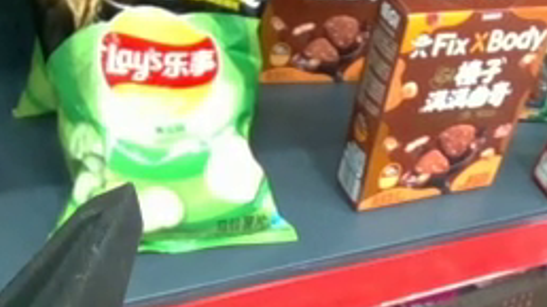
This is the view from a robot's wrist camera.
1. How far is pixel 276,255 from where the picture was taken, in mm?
Approximately 503 mm
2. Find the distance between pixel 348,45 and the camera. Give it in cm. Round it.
Approximately 69 cm
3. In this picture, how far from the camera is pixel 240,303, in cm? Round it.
Approximately 48 cm
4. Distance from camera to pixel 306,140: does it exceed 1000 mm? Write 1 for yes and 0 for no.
0
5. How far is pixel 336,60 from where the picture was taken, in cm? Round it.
Approximately 70 cm
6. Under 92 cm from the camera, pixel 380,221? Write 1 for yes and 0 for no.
1
